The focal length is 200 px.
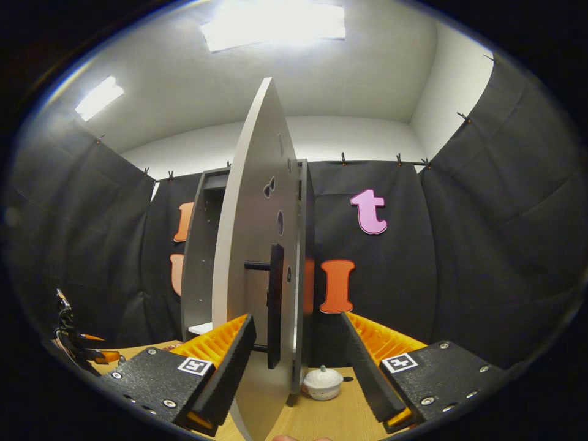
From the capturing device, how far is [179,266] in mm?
1070

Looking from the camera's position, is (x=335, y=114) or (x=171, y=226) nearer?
(x=171, y=226)

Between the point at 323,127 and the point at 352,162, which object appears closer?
the point at 352,162

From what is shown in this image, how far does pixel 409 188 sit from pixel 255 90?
2289 mm

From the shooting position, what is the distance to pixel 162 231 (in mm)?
1211

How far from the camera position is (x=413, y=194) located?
0.959m

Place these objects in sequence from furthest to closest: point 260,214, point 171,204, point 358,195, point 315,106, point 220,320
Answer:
1. point 315,106
2. point 171,204
3. point 358,195
4. point 260,214
5. point 220,320

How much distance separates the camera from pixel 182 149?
7.838 feet

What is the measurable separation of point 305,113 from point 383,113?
114.1cm

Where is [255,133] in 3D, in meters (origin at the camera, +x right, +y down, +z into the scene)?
(-0.049, -0.125, 0.222)

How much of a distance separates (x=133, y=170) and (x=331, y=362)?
6.935 feet

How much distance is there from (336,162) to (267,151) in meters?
0.972

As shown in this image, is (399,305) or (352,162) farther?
(352,162)

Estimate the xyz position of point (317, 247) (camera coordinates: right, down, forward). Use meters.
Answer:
(0.115, 0.151, 0.943)

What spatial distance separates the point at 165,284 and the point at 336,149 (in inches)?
88.16

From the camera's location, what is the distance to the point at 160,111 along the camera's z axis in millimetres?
1945

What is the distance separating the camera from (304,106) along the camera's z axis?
2258 millimetres

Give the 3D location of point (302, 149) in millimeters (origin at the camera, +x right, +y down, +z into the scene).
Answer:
(103, -945, 2174)

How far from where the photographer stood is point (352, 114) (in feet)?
7.696

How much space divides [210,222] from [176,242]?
701 mm

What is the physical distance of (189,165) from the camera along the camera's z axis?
2222 mm

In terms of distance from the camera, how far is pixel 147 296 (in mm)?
997

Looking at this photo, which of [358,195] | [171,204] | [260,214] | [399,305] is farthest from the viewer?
[171,204]
